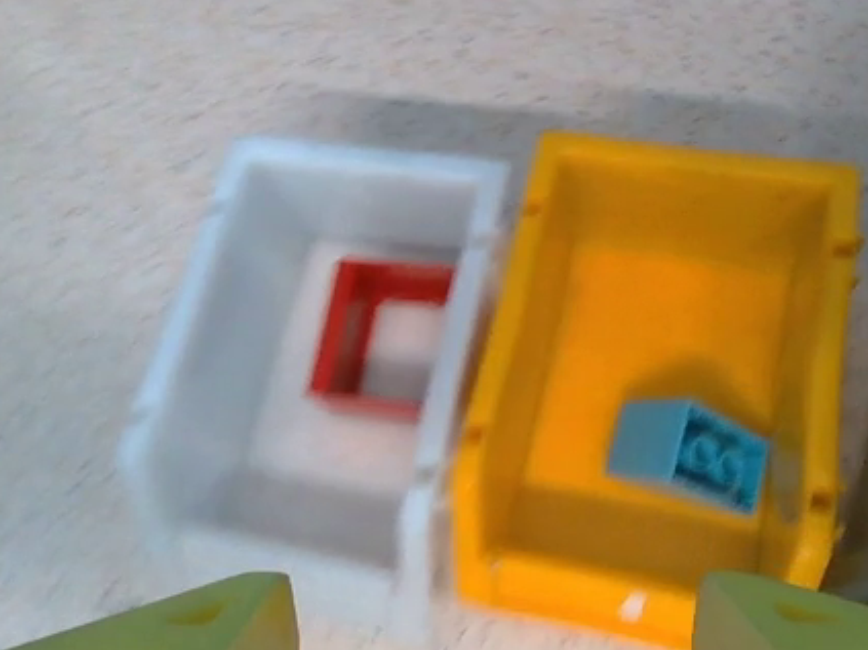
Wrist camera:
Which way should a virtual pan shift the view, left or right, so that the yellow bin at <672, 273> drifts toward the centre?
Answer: right
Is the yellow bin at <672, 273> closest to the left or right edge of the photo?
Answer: right
